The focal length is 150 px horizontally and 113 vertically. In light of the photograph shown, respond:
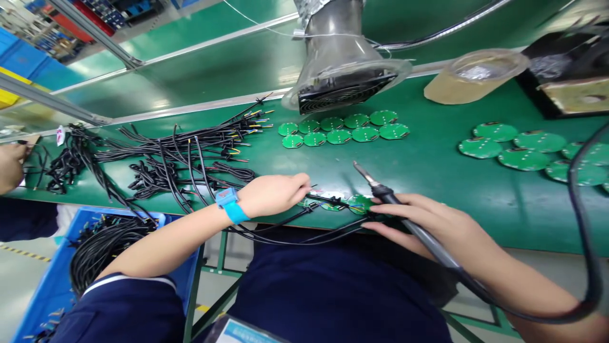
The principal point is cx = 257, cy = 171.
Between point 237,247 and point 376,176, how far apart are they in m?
1.084

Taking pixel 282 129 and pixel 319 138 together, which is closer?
pixel 319 138

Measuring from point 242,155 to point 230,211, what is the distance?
20.5 centimetres

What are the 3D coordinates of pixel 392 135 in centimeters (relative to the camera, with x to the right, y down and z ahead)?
(24.4, -8.7, 27.3)

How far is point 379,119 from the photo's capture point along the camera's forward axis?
0.951ft

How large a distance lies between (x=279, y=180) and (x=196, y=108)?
1.426ft

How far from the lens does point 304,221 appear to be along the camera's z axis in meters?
0.266

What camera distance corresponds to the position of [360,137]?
28.7 cm

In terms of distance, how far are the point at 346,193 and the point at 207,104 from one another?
0.483 meters

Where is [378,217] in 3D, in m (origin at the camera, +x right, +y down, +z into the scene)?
(0.178, 0.089, 0.221)

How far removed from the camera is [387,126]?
0.281 meters

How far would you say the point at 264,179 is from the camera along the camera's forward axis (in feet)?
0.704

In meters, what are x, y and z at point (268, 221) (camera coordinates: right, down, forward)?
(0.021, 0.126, 0.287)

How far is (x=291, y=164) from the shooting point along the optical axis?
1.012ft

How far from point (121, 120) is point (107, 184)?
0.348 m

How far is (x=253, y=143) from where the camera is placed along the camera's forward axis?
0.355 meters

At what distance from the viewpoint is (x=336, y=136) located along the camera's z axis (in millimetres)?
301

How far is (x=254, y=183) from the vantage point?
214 mm

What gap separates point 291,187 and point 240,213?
0.081m
